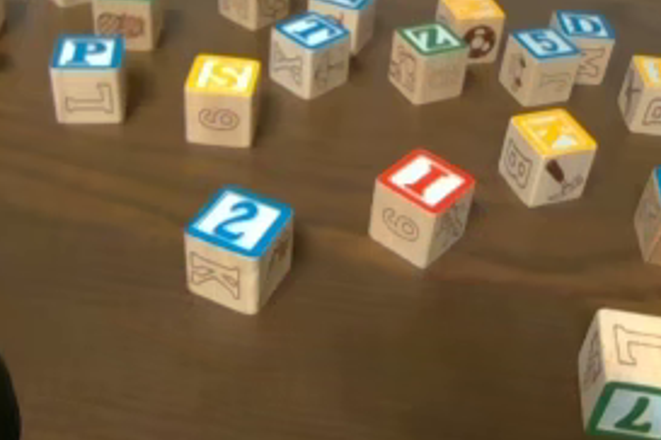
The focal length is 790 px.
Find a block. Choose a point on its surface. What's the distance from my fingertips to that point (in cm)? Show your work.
Where the fingertips would meet: at (402, 420), depth ≈ 9.5 cm
Block: at (243, 228), depth ≈ 27.9 cm
Ahead = object depth - fingertip depth = 27.9 - 9.5 = 18.4 cm
Right of the fingertips ≈ -5.7 cm
Down from the fingertips ≈ -0.1 cm
Straight-line distance = √(ahead² + right² + down²) = √(18.4² + (-5.7)² + (-0.1)²) = 19.3 cm
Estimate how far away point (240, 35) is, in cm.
44.5
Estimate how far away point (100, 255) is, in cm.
30.1
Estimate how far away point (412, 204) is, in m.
0.305
